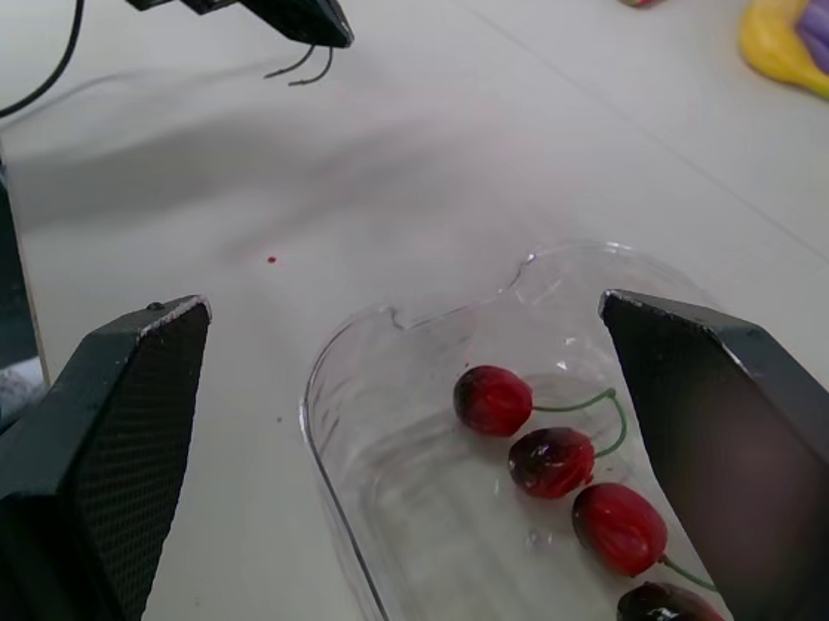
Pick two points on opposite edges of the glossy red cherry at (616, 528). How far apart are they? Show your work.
True size ≈ 2.5 cm
Endpoints: (594, 551), (646, 500)
Apparent size = √((646 - 594)² + (551 - 500)²) = 73 px
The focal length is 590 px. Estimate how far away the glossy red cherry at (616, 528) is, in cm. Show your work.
Depth = focal length × true size / apparent size = 590 × 2.5 / 73 = 20.2 cm
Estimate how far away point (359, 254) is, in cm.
32.1
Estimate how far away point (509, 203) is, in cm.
34.6
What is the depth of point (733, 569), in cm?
6.8
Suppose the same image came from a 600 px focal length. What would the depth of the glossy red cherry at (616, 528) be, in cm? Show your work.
Depth = focal length × true size / apparent size = 600 × 2.5 / 73 = 20.5 cm
